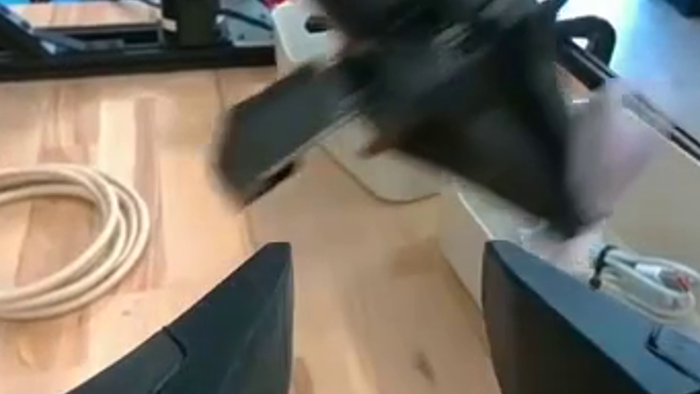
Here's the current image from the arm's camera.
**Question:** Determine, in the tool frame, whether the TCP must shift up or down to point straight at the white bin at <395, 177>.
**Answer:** down

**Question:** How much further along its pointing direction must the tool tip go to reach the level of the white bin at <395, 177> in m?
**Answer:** around 0.333 m

